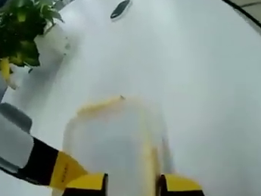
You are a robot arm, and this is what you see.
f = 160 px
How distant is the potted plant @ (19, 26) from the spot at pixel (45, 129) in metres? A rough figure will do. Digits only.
0.29
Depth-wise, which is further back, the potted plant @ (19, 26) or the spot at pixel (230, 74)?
potted plant @ (19, 26)
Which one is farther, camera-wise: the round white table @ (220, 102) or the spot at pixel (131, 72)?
spot at pixel (131, 72)
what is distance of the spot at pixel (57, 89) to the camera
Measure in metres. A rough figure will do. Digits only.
0.41
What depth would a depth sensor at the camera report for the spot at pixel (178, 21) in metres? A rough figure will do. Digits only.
0.32
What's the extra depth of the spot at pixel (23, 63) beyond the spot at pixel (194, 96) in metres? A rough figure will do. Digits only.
0.17
